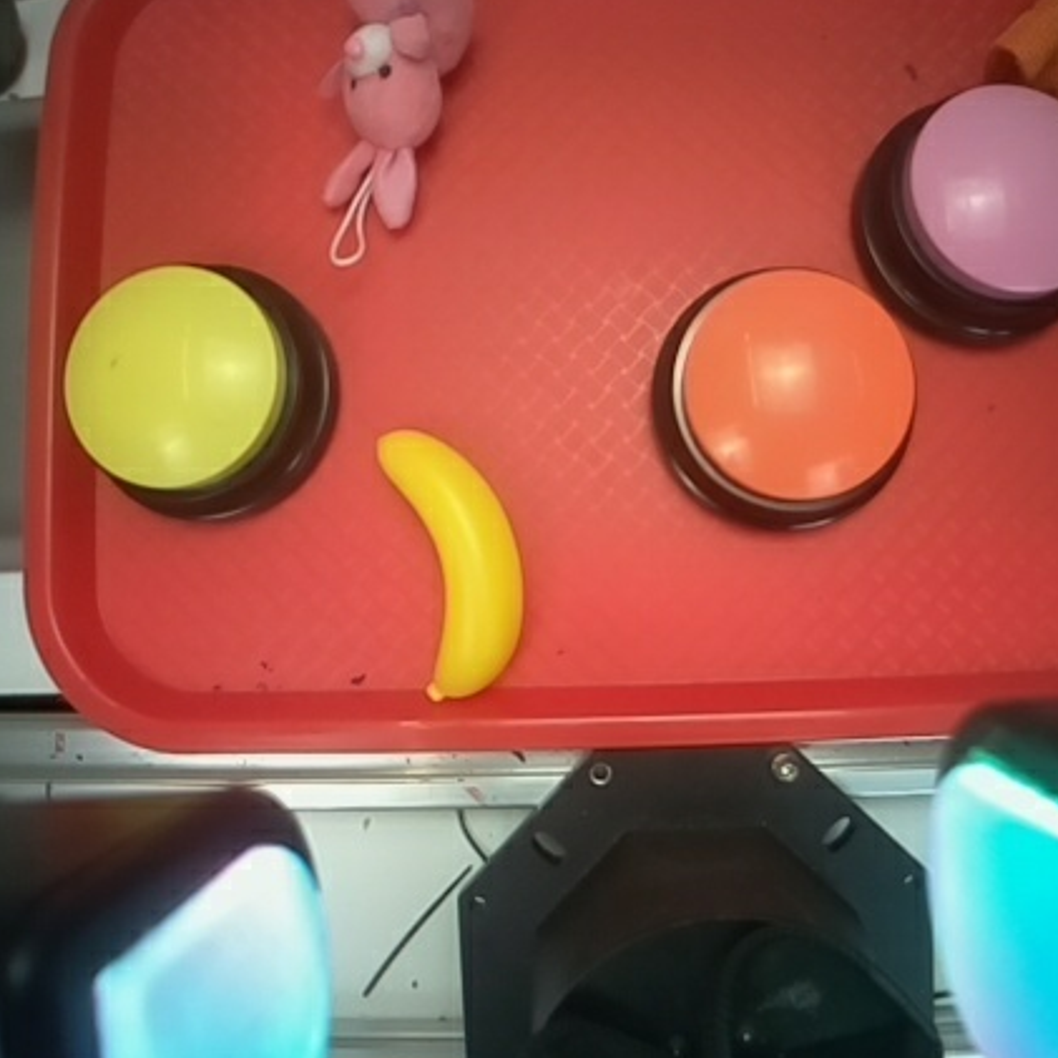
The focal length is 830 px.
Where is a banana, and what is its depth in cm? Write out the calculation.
Location: (466, 561)
Edge pixels: (434, 438), (487, 683)
Apparent span = sqrt((487 - 434)^2 + (683 - 438)^2) = 251 px
Physical span ≈ 8.2 cm
Depth = focal length * physical span / apparent span = 830 * 8.2 / 251 = 27.1 cm
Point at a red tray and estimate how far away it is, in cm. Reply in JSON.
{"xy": [627, 654], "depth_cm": 28.0}
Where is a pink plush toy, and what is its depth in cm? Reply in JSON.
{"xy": [393, 76], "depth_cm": 26.5}
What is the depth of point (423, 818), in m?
0.28
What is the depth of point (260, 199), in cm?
28.6
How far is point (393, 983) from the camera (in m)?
0.27
